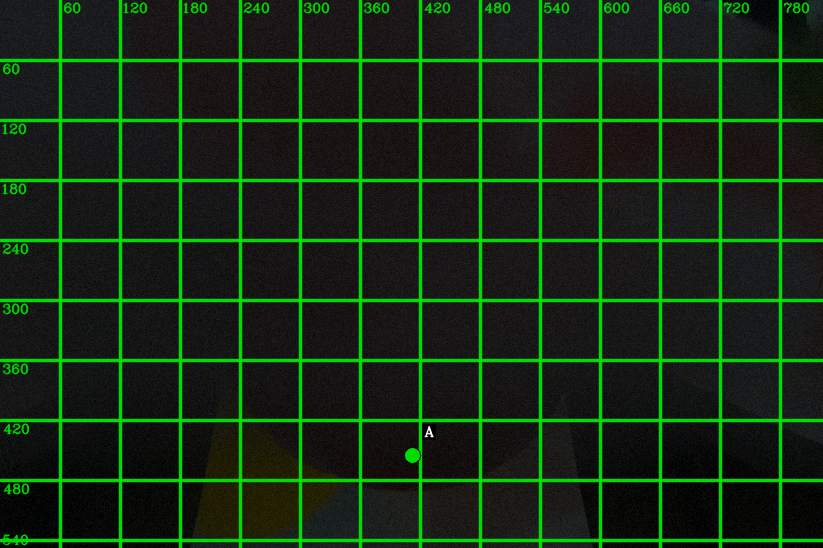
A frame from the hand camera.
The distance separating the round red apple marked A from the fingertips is 0.03 m.
